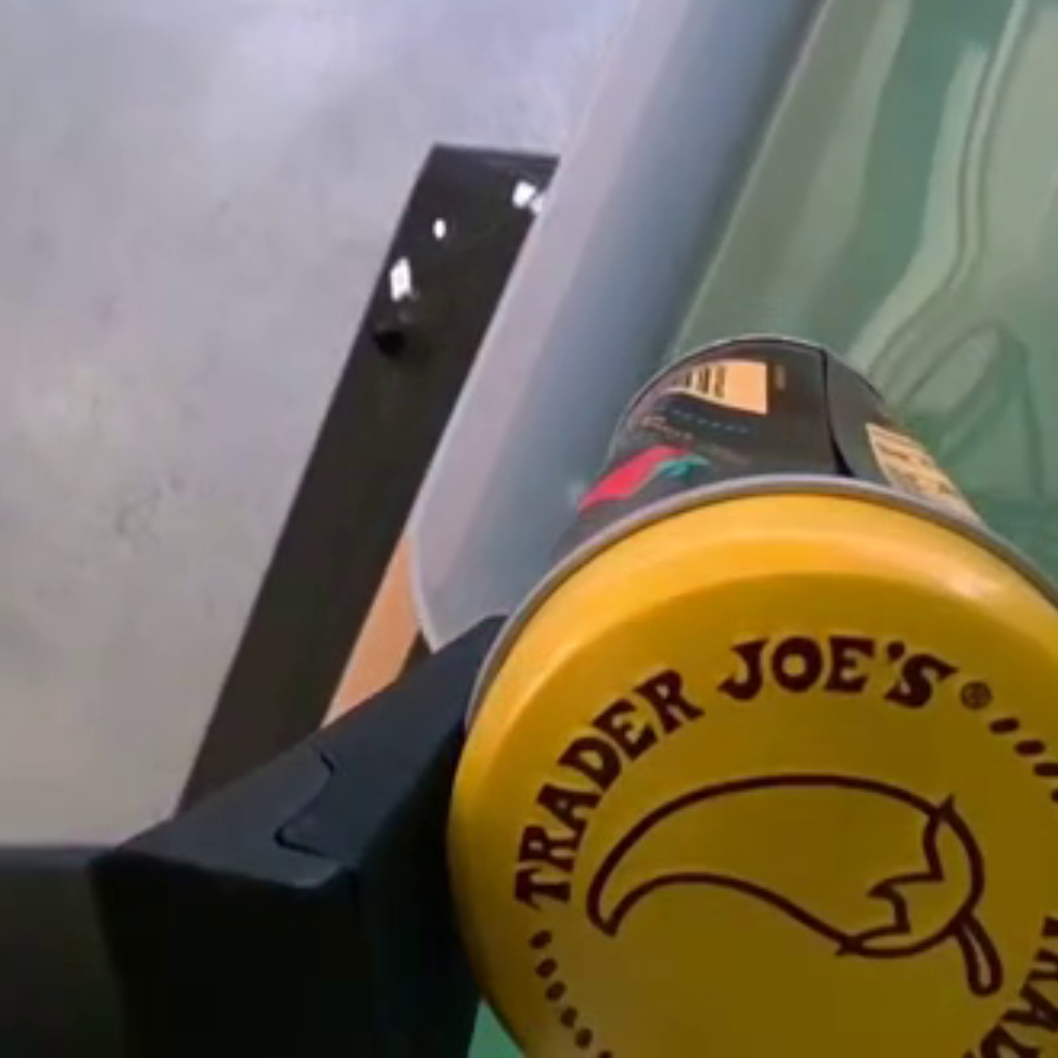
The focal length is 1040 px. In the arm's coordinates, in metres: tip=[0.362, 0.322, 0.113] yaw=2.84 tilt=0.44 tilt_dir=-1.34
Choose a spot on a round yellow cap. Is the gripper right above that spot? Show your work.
Round yellow cap: at (812, 812)
Where the gripper would land: (734, 671)
Offset right in the image ≈ 0.011 m
Offset up in the image ≈ -0.003 m
Image right, in the arm's axes = (cos(yaw), sin(yaw)) = (cos(2.84), sin(2.84)) = (-0.955, 0.297)
Image up, in the arm's axes = (-sin(yaw), cos(yaw)) = (-0.297, -0.955)
Move = offset right × image right + offset up × image up = 0.011 × (-0.955, 0.297) + (-0.003) × (-0.297, -0.955) = (-0.010, 0.006) m
Goal = tip + move = (0.362, 0.322) + (-0.010, 0.006) = (0.352, 0.328) m
Length of the move = √((-0.010)² + 0.006²) = 0.012 m
Lined up (within 0.02 m)? 0.012 < 0.02, so yes
